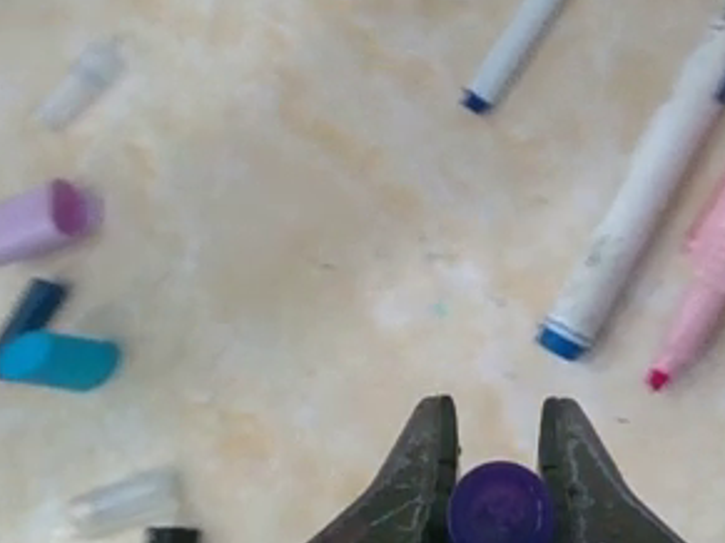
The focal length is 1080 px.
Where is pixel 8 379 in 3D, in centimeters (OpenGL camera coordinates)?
(-11.6, -3.6, -38.3)

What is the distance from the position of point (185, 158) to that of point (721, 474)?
0.221 meters

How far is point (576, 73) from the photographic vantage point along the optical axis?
0.315m

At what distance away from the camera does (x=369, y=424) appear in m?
0.331

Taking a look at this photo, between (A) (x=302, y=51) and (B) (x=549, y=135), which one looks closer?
(B) (x=549, y=135)

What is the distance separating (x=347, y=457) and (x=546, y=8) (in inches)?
5.84

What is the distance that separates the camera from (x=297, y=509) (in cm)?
34.0

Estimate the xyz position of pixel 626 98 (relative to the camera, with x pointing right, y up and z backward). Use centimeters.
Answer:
(7.6, 5.0, -30.4)

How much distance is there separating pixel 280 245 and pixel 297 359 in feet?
0.130

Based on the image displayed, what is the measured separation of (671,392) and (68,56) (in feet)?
0.919

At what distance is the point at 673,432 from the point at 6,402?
0.257 meters

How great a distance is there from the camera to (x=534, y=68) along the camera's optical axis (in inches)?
12.73

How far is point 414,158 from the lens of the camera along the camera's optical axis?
34.1 cm

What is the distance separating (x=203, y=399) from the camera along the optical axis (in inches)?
14.58

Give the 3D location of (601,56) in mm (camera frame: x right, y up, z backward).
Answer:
(71, 63, -311)

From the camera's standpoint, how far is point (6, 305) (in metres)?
0.434

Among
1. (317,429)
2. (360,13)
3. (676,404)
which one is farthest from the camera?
(360,13)

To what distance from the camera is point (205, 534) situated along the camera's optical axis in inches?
14.10

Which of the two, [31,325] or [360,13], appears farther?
[31,325]

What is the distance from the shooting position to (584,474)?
109 mm

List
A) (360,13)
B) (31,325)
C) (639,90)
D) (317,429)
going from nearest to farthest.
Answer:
1. (639,90)
2. (317,429)
3. (360,13)
4. (31,325)

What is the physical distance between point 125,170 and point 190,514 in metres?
0.129
